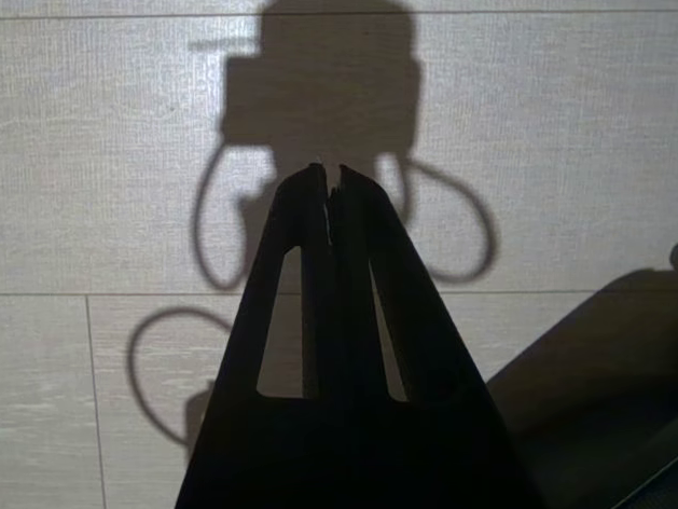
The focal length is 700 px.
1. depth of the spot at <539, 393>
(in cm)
55.4 cm
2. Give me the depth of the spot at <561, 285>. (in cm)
53.0 cm
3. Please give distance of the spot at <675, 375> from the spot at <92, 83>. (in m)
0.478 m
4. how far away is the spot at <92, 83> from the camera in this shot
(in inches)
18.1 in
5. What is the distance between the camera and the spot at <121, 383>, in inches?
20.8 in
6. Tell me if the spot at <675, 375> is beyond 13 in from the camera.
yes
